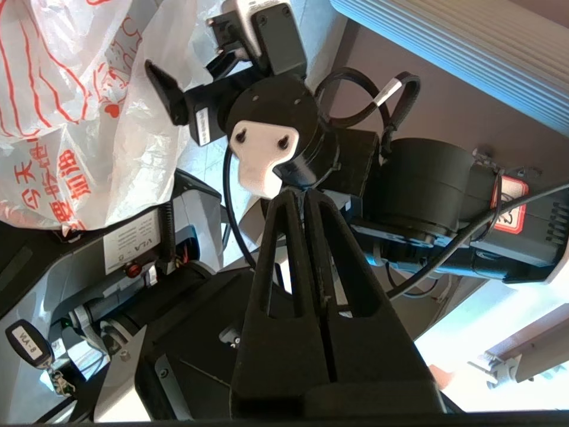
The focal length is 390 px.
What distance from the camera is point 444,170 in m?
0.296

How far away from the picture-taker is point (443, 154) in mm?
297

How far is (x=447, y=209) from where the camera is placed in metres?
0.297

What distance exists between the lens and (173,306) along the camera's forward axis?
1.706ft

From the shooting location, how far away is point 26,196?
37.1 centimetres

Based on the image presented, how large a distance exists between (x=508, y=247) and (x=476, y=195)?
5.7 cm

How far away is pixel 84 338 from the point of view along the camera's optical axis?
1.949 feet

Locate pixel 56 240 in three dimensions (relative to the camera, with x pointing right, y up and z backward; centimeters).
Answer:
(-28.4, -3.4, -46.2)

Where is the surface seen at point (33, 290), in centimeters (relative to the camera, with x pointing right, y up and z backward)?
(-30.0, -9.2, -44.1)

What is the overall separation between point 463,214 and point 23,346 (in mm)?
468

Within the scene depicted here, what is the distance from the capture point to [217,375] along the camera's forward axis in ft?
1.304

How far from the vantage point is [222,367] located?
1.332 feet

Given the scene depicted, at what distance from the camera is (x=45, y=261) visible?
44.7 centimetres

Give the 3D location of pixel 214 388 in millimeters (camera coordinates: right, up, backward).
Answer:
(-74, -185, -399)
